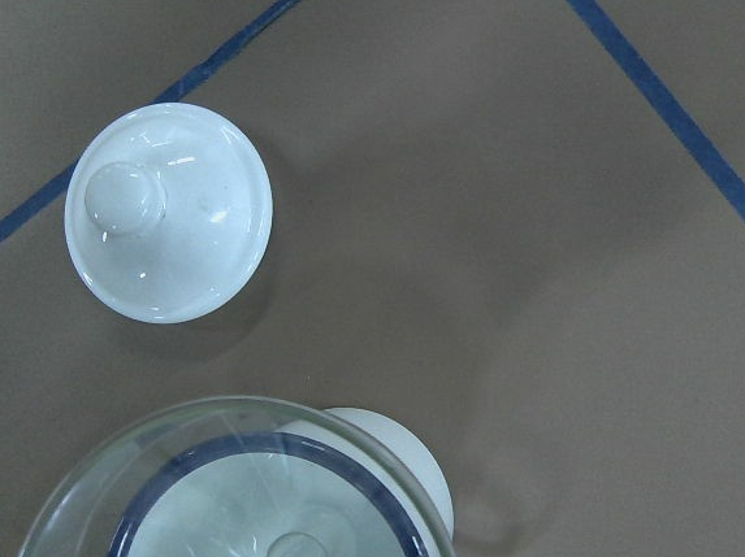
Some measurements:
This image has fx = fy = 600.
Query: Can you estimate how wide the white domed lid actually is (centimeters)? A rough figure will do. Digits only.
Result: 10
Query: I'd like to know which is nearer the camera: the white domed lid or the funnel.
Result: funnel
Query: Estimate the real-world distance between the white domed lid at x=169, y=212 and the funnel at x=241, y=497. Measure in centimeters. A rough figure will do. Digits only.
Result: 14
